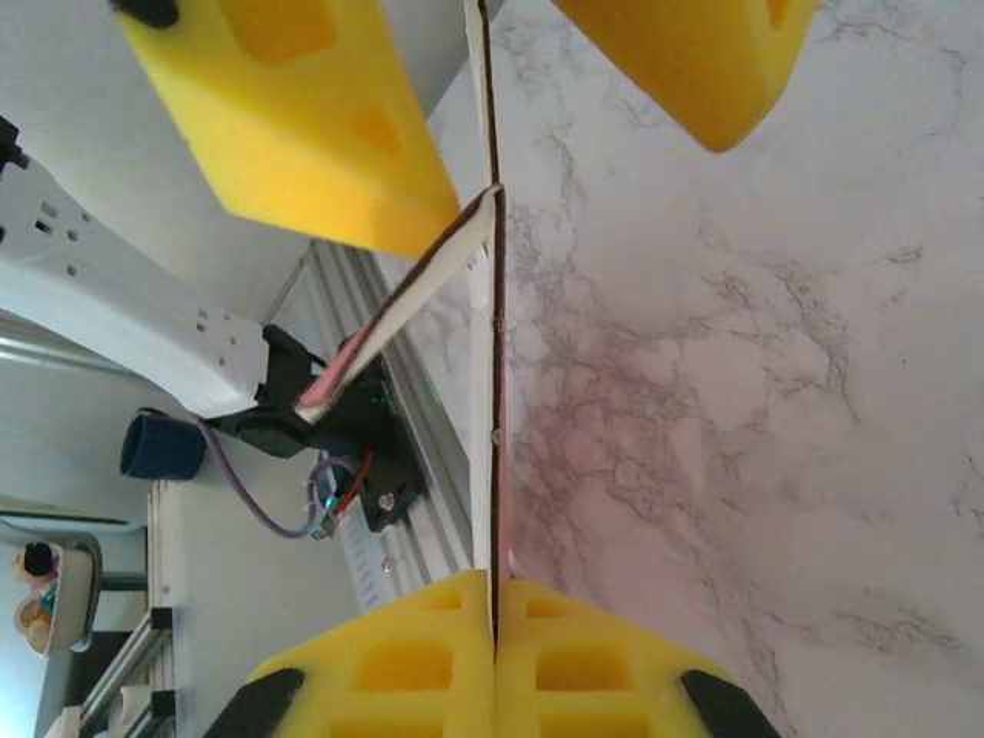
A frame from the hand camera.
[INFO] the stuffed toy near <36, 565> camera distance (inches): 64.8
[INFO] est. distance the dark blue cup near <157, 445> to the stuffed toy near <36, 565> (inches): 49.7
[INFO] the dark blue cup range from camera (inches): 30.8
